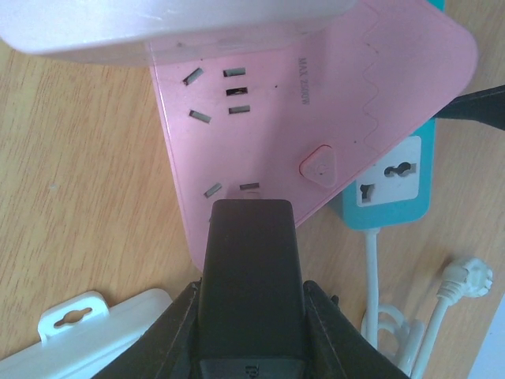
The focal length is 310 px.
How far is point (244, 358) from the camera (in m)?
0.062
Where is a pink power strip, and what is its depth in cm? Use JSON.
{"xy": [288, 122], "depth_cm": 10.6}
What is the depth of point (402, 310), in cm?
26.4
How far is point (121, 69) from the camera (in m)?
0.121
